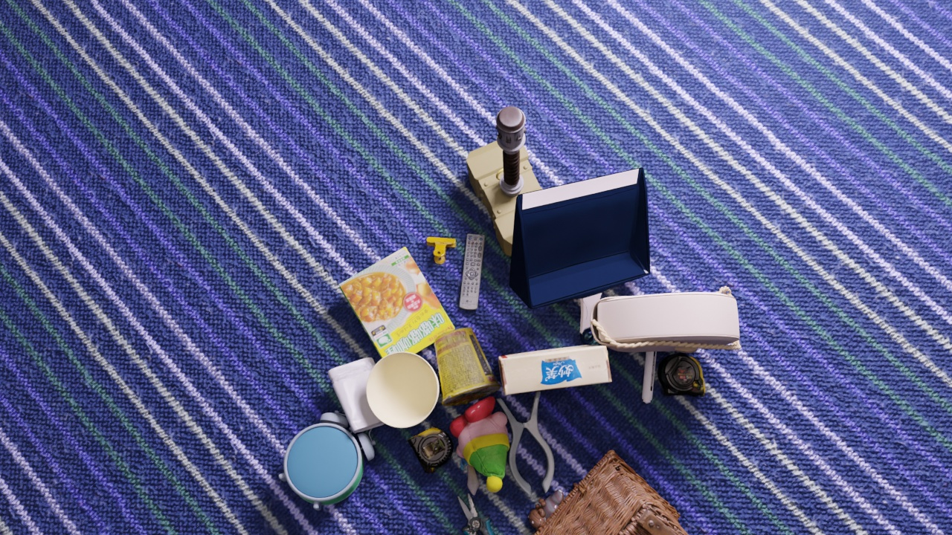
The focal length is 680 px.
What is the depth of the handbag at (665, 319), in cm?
103.7
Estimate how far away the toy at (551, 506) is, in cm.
108.3
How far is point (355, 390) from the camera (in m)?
1.108
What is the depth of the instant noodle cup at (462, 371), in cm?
111.5
